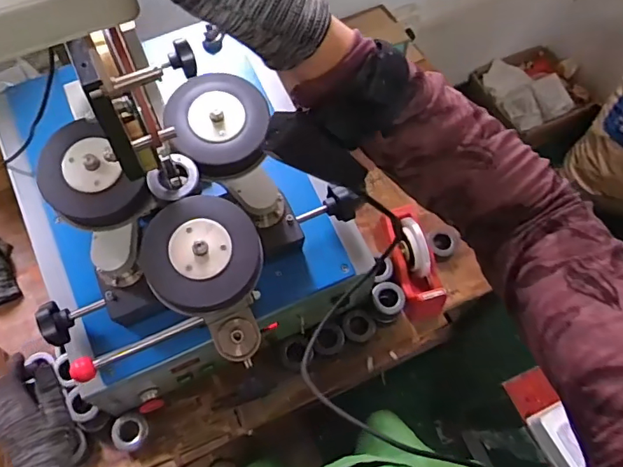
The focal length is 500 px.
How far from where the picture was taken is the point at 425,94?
1.017 ft

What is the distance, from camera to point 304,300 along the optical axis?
2.717 ft

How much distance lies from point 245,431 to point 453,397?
0.797m

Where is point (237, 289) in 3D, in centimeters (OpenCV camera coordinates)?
(-8.6, 6.4, 57.6)

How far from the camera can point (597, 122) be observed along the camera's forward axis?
1605 millimetres

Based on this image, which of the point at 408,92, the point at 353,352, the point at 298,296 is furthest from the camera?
the point at 353,352

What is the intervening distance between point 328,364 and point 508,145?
66.7cm

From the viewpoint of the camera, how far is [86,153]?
0.590 meters

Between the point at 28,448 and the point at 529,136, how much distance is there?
67.27 inches

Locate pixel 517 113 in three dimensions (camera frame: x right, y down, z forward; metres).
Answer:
(0.697, -0.409, 1.752)

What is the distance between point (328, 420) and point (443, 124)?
3.975 ft

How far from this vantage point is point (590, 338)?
282 millimetres

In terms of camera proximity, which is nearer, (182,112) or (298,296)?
(182,112)

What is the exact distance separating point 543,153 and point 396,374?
0.953m

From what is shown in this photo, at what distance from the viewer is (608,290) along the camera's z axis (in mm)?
294

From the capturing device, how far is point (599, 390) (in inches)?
10.73

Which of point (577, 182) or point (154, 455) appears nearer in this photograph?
point (154, 455)

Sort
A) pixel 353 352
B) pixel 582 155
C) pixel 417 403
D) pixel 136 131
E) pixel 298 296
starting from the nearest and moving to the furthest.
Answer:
pixel 136 131 < pixel 298 296 < pixel 353 352 < pixel 417 403 < pixel 582 155

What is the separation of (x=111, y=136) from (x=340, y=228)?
0.425 meters

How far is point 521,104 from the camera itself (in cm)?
175.2

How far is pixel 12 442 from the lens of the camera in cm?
49.0

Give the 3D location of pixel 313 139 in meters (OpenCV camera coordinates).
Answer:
(0.001, -0.059, 0.317)

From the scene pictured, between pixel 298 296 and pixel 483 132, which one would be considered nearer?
pixel 483 132
